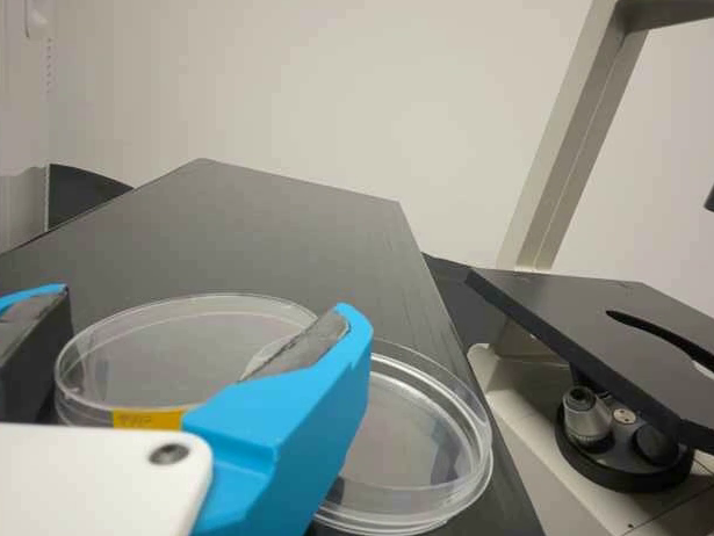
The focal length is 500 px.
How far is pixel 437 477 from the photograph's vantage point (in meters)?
0.178

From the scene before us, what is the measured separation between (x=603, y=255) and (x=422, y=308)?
2.864 ft

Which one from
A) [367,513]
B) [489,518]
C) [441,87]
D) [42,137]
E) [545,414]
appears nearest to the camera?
[367,513]

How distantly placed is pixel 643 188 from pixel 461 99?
401mm

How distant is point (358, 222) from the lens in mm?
497

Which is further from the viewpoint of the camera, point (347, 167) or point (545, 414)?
point (347, 167)

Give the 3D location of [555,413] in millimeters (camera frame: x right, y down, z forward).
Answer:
(139, 102, 356)

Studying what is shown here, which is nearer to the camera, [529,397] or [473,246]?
[529,397]

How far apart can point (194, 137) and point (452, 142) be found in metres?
0.511

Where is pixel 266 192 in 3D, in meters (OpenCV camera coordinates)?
(-0.095, -0.080, 0.529)

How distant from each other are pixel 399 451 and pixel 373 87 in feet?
2.898

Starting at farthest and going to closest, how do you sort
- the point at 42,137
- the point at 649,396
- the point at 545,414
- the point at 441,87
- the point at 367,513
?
the point at 441,87 > the point at 42,137 > the point at 545,414 > the point at 649,396 > the point at 367,513

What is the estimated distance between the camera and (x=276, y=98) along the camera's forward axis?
0.979m

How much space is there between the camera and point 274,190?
1.779 feet

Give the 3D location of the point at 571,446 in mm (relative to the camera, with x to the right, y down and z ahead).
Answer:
(130, 108, 309)

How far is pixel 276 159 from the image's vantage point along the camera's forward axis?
102.0 centimetres

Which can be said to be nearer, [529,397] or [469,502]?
[469,502]

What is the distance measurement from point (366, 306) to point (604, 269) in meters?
0.922

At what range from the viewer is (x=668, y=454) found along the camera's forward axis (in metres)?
0.291

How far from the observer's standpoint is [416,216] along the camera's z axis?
3.447ft

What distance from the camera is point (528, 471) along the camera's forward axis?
0.327 metres

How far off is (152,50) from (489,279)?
35.01 inches

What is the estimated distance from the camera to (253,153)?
101.8cm
